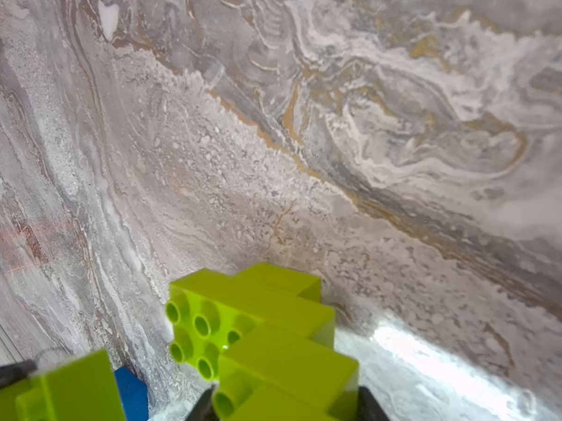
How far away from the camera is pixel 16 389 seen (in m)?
0.099

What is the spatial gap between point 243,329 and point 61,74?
0.222 metres

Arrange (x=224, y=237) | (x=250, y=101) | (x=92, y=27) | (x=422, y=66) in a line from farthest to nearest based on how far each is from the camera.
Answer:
(x=92, y=27)
(x=224, y=237)
(x=250, y=101)
(x=422, y=66)

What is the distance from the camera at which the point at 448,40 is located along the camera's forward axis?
9.2 cm

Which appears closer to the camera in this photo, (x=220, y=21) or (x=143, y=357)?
(x=220, y=21)

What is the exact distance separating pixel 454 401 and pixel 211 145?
137 millimetres

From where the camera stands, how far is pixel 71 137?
0.231 m

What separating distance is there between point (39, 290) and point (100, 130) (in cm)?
22.7

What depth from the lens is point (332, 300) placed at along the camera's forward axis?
0.127 meters

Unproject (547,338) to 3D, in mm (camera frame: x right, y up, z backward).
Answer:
(76, -34, -88)

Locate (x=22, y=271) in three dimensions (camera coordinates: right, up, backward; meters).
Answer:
(-0.294, -0.065, -0.353)

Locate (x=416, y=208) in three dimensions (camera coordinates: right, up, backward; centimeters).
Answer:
(4.5, 0.1, -10.3)

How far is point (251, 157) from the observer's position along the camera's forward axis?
139mm

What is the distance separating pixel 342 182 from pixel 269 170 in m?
0.034

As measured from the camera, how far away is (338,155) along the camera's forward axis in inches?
4.56

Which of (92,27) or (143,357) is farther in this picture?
(143,357)

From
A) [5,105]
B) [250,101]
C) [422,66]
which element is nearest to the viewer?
[422,66]

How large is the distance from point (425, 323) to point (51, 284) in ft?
1.130

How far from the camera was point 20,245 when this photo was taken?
0.339m

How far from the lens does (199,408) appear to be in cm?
8.3

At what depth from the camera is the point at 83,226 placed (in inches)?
9.64

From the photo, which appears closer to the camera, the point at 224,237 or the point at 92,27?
the point at 224,237
